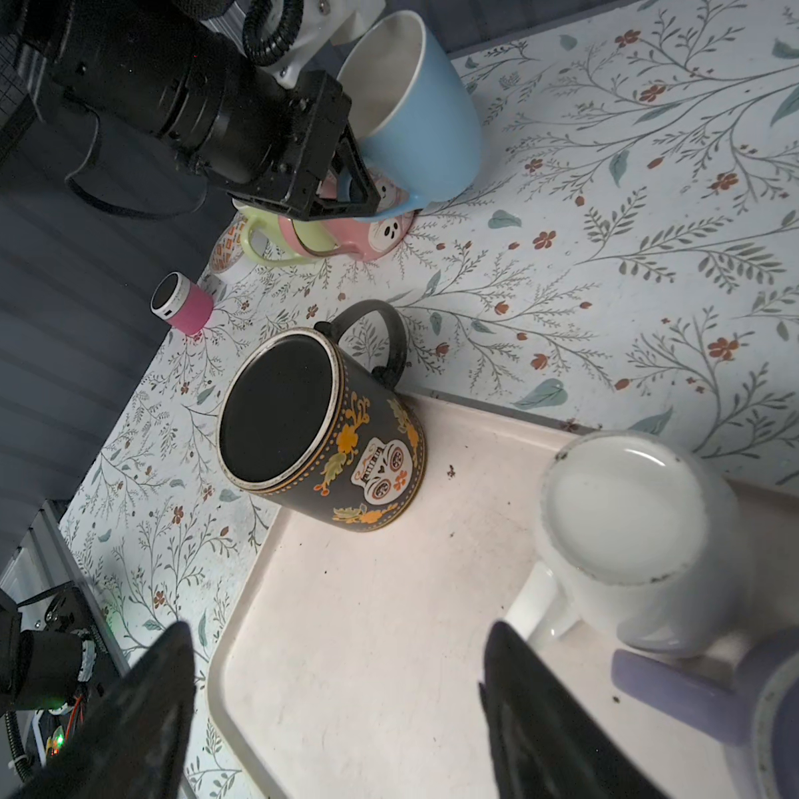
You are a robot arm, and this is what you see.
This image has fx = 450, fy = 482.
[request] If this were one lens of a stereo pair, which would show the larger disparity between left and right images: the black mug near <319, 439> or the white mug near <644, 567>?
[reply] The white mug
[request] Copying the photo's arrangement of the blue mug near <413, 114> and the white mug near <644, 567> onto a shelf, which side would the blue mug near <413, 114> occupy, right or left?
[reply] Left
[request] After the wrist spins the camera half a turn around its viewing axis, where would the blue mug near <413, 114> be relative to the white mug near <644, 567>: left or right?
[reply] Right
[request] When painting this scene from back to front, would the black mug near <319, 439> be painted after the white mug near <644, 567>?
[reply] No
